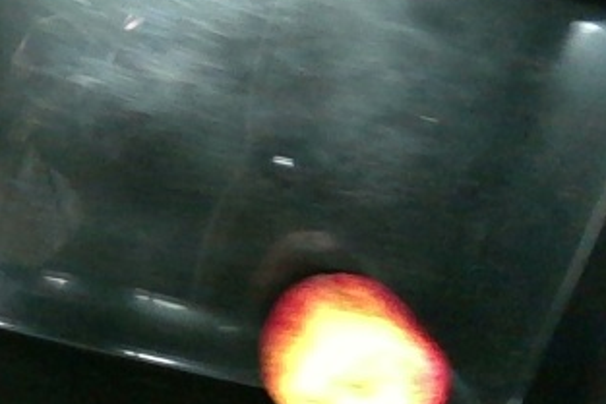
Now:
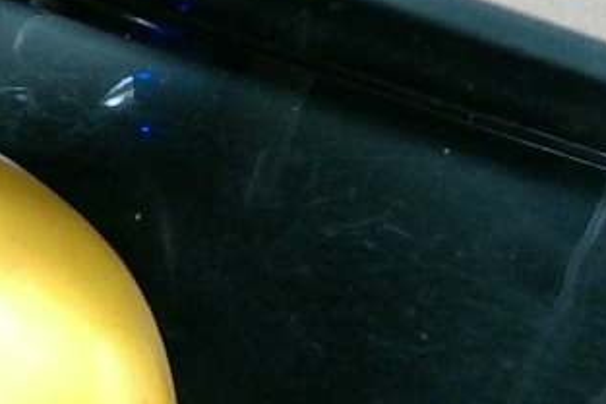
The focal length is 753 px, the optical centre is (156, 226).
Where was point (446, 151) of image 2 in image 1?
out of view
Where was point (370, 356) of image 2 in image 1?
[327, 71]
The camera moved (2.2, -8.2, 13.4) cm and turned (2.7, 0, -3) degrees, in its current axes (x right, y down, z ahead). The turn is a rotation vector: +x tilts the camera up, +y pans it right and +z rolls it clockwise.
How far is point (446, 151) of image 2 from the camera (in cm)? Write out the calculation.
Same point in image 1: out of view, so can't triangulate
Depth by eye ~ 18.0 cm
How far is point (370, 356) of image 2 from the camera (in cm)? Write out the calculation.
Same point in image 1: (327, 71)
Lens distortion: small
Corrected for the turn = (327, 71) rotated by (-2.7, 0, 3) degrees = (332, 117)
Shift in y = 117 - 356 = -239 px
Pixels from centre = 117 - 226 = -109 px
Depth = (focal length * move down - pixels from centre * move ahead) / shift = (753 * (-8.2) - (-109) * 13.4) / (-239) = (-6174.6 - (-1460.6)) / (-239) = -4714 / (-239) = 19.7 cm
